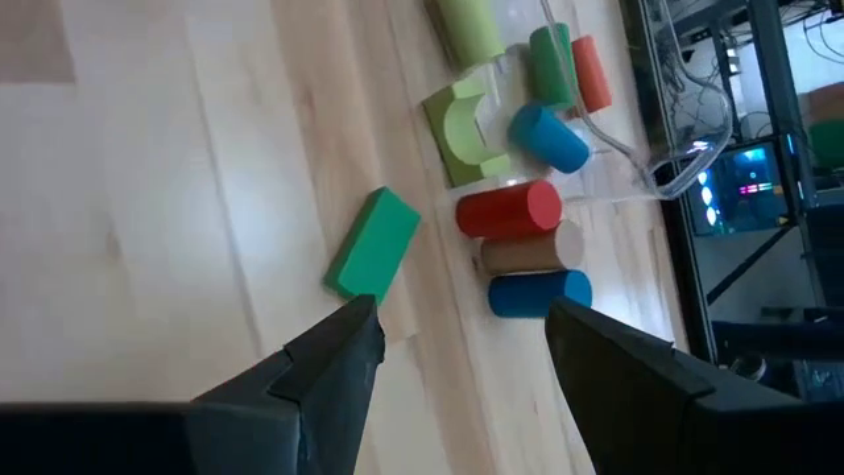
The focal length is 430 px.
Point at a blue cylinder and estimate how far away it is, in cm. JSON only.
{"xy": [522, 294], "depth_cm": 27.2}
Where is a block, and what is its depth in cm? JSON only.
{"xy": [367, 259], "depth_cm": 22.1}
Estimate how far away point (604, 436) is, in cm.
8.2
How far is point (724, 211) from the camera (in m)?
2.468
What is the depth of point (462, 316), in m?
0.277
